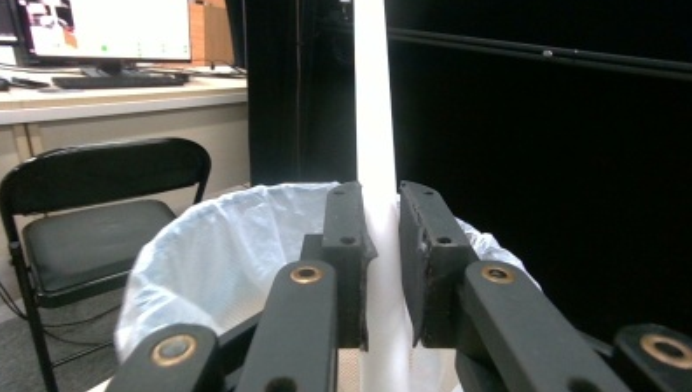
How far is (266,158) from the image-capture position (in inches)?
63.69

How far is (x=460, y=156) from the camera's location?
131.3cm

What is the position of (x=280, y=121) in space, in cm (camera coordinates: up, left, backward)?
(31.3, 27.6, -159.3)

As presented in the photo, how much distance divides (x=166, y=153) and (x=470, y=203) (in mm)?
973

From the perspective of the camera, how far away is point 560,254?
3.814 ft

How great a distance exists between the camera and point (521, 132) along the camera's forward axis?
116.0cm

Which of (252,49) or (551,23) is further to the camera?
(252,49)

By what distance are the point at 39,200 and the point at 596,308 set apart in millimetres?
1476

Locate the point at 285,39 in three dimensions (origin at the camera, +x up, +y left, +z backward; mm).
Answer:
(609, 235, -1465)

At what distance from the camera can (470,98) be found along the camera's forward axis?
1240 mm

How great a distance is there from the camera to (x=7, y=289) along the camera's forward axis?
49.46 inches

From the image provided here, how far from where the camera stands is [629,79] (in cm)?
96.1

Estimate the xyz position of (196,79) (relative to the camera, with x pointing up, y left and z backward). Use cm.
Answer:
(56.3, 72.4, -182.1)

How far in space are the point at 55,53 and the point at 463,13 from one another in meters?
1.478

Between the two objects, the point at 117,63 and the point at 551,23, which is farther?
the point at 117,63

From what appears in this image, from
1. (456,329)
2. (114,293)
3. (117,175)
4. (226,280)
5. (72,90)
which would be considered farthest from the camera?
(114,293)

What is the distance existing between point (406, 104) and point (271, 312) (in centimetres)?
141.4

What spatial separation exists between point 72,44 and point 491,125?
1566 millimetres

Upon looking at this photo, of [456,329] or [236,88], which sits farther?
[236,88]

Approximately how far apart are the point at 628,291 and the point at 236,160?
5.406 ft

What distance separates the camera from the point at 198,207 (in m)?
0.274

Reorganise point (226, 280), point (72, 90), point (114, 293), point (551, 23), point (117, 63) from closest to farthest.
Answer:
point (226, 280)
point (551, 23)
point (72, 90)
point (114, 293)
point (117, 63)

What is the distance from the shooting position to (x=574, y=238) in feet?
3.701
